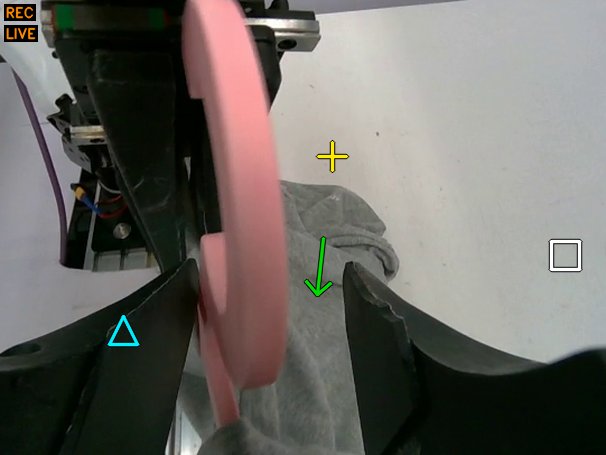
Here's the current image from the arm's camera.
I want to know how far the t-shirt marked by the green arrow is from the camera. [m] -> Approx. 0.406 m
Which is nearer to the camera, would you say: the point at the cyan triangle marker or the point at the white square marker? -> The point at the cyan triangle marker
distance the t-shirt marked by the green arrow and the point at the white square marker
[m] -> Approx. 0.267 m
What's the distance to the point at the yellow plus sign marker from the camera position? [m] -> Approx. 0.534 m
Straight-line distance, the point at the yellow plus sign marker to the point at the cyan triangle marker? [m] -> Approx. 0.467 m
